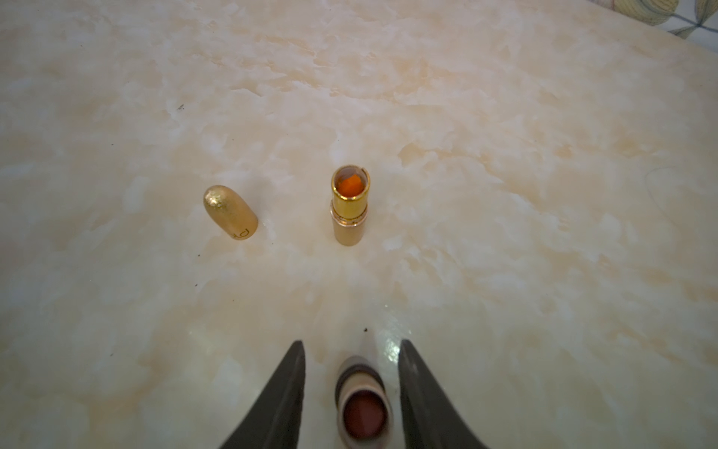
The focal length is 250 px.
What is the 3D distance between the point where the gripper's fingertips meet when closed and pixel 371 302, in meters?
0.048

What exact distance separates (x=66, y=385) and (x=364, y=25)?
306 millimetres

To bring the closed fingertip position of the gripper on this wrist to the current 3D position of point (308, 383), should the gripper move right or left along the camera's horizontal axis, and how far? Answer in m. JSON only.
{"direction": "left", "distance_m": 0.022}

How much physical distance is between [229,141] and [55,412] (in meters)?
0.159

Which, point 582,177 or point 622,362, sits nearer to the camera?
point 622,362

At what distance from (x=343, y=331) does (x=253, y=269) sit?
6.1 centimetres

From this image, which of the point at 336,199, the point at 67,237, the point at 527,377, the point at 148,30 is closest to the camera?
the point at 336,199

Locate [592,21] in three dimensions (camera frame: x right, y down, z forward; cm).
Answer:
(23.5, -17.5, 24.3)

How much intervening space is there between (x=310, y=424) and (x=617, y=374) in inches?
6.27

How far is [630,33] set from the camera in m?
0.237

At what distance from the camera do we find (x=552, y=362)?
0.132 meters

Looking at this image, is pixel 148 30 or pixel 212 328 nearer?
pixel 212 328

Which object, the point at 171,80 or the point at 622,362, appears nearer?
the point at 622,362

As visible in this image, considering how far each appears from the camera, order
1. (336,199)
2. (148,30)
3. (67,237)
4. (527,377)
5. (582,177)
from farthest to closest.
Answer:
(148,30)
(582,177)
(67,237)
(527,377)
(336,199)

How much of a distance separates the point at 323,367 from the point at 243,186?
113 mm

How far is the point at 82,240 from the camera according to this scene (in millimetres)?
151

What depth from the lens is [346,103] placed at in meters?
0.196

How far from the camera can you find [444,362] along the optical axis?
13.1cm

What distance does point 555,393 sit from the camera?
0.416 feet

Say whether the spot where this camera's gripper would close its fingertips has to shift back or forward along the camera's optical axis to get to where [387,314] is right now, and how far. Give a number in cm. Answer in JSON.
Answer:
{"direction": "forward", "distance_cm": 4.4}

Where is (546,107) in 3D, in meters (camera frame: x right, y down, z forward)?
(0.156, -0.079, 0.199)

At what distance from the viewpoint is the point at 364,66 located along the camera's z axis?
21.1cm

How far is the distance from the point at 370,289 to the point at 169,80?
21.7cm

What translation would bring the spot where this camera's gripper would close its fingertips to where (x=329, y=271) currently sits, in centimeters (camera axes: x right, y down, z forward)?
(-1.3, -2.0, 5.2)

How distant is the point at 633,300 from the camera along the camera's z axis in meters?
0.145

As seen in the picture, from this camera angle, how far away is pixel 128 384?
12.4 cm

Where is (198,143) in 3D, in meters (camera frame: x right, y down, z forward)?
(-0.108, -0.048, 0.179)
